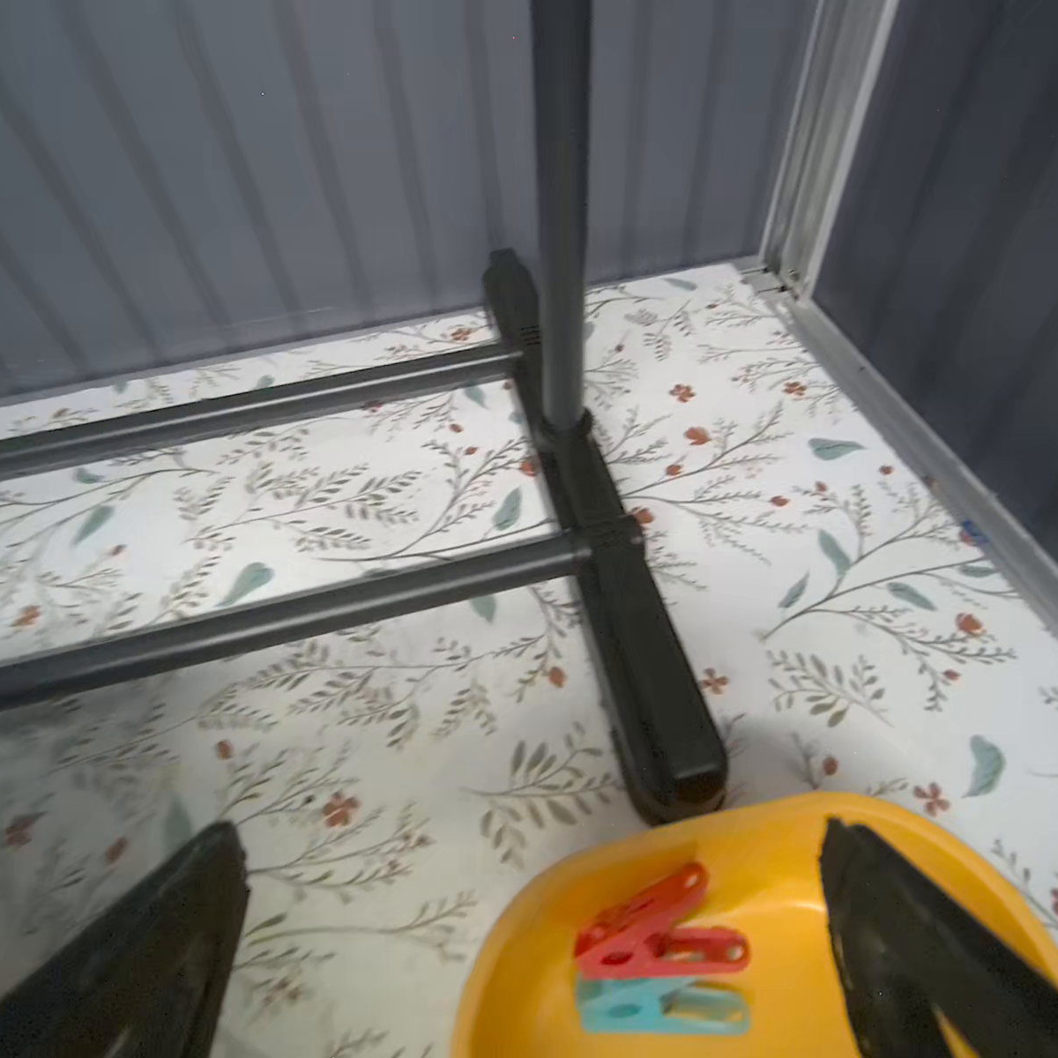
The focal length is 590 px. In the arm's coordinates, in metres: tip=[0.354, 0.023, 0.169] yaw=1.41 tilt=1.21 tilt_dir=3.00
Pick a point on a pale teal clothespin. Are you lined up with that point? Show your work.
Pale teal clothespin: pixel (648, 1002)
Going straight down, the gripper lands at: (568, 987)
Gap right in the picture ≈ 0.027 m
Gap up in the picture ≈ -0.003 m
Picture right, in the arm's axes = (cos(yaw), sin(yaw)) = (cos(1.41), sin(1.41)) = (0.160, 0.987)
Picture up, in the arm's axes = (-sin(yaw), cos(yaw)) = (-0.987, 0.160)
Move = gap right × picture right + gap up × picture up = 0.027 × (0.160, 0.987) + (-0.003) × (-0.987, 0.160) = (0.007, 0.026) m
Target = tip + move = (0.354, 0.023) + (0.007, 0.026) = (0.361, 0.049) m
Length of the move = √(0.007² + 0.026²) = 0.027 m
Lined up (within 0.02 m)? 0.027 ≥ 0.02, so no
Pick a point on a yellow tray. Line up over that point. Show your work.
Yellow tray: pixel (758, 842)
Going straight down, the gripper lands at: (568, 987)
Gap right in the picture ≈ 0.064 m
Gap up in the picture ≈ 0.033 m
Picture right, in the arm's axes = (cos(yaw), sin(yaw)) = (cos(1.41), sin(1.41)) = (0.160, 0.987)
Picture up, in the arm's axes = (-sin(yaw), cos(yaw)) = (-0.987, 0.160)
Move = gap right × picture right + gap up × picture up = 0.064 × (0.160, 0.987) + 0.033 × (-0.987, 0.160) = (-0.022, 0.068) m
Target = tip + move = (0.354, 0.023) + (-0.022, 0.068) = (0.332, 0.091) m
Length of the move = √((-0.022)² + 0.068²) = 0.071 m
Lined up to begin with (within 0.02 m)? 0.071 ≥ 0.02, so no
